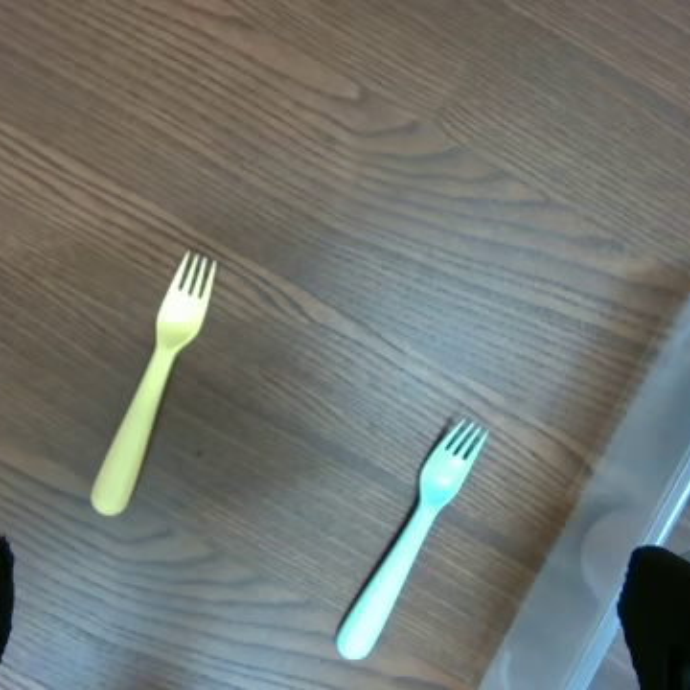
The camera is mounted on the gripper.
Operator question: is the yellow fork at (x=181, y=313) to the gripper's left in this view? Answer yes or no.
Yes.
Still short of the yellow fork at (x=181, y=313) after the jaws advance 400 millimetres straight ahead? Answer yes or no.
No.
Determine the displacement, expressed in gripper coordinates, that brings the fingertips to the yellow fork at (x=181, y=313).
Left by 82 millimetres, down by 70 millimetres and forward by 263 millimetres.
